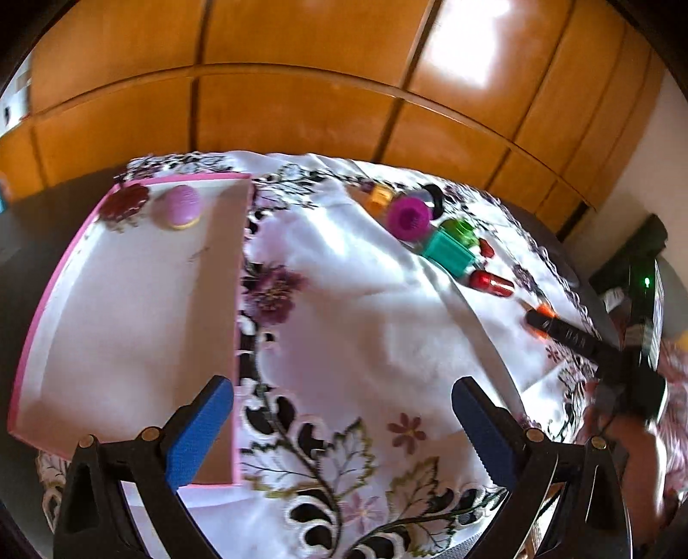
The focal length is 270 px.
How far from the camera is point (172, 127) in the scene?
1.046ft

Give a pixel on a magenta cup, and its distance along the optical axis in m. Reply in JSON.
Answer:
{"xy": [409, 217], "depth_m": 0.307}

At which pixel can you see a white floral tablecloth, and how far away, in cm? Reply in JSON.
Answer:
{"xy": [366, 336], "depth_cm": 20.6}

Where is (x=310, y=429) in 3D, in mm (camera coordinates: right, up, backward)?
(-20, -81, -152)

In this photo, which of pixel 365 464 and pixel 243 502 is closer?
pixel 243 502

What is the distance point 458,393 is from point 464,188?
1.902 feet

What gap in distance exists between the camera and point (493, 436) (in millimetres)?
68

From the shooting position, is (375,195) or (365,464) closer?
(365,464)

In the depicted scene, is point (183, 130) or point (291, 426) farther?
point (183, 130)

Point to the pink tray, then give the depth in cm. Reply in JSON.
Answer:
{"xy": [129, 310], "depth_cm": 16.1}

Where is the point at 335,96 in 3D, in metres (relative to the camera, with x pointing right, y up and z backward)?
(-0.012, 0.372, -0.377)

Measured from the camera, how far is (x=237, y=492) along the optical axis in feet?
0.371

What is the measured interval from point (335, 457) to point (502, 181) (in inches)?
33.19

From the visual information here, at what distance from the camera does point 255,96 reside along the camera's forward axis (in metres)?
0.336

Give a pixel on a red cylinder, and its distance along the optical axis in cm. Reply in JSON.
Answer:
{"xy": [490, 284], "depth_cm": 28.6}

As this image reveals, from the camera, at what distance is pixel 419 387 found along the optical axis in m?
0.188

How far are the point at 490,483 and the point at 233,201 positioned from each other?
369 mm

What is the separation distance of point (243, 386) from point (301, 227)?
6.80 inches

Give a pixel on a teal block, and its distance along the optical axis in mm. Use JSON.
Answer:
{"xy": [449, 254], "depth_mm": 289}

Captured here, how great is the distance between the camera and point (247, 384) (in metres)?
0.162

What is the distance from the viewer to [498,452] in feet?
0.207

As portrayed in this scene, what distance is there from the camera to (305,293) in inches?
8.54
